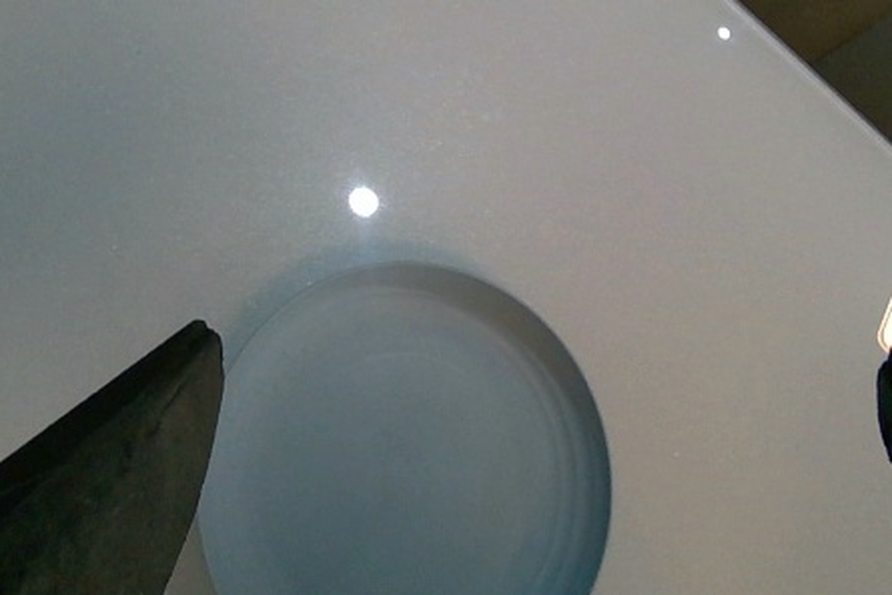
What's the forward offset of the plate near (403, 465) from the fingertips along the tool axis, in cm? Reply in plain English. Measured along the approach axis, the fingertips are short of the plate near (403, 465) by 18.7 centimeters.
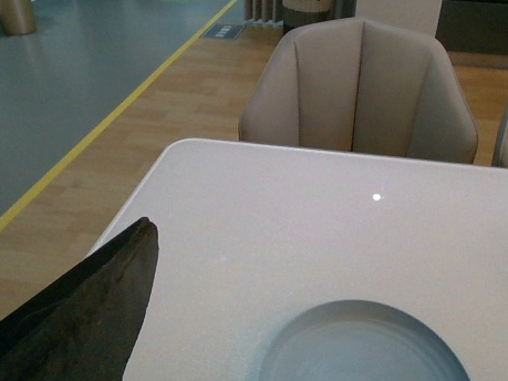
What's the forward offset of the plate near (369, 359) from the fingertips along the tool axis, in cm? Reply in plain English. Measured along the approach axis, the fingertips are short of the plate near (369, 359) by 19.4 centimeters.
